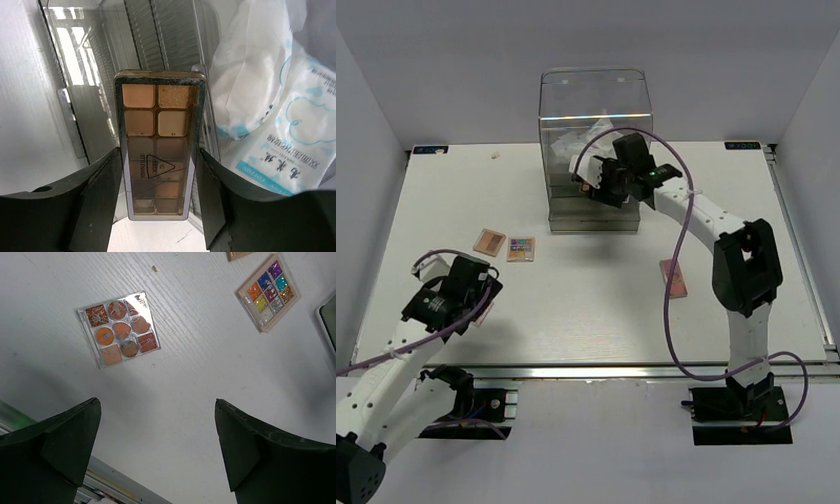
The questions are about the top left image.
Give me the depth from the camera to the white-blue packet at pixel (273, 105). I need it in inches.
Close to 5.8 in.
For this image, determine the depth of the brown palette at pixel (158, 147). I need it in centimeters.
It's 13.5 cm away.
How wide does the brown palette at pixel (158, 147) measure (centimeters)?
About 5.0 cm, judging by the image.
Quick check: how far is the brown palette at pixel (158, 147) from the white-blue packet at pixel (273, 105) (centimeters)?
Close to 8.8 cm.
